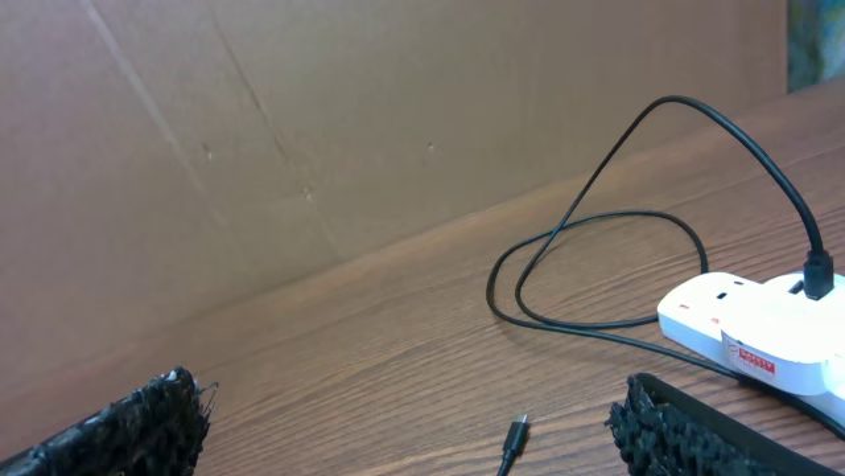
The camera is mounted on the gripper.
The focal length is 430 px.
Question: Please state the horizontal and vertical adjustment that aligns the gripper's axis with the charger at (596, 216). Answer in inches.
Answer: 7.9 to the right / 4.4 down

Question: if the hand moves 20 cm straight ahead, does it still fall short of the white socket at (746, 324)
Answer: no

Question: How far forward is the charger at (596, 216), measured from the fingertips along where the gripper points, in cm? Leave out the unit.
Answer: 38.6

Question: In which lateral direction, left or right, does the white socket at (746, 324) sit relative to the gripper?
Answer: right

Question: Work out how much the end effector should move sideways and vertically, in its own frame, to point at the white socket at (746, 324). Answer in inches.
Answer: 7.1 to the right / 2.8 down

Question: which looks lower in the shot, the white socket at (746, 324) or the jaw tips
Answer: the jaw tips

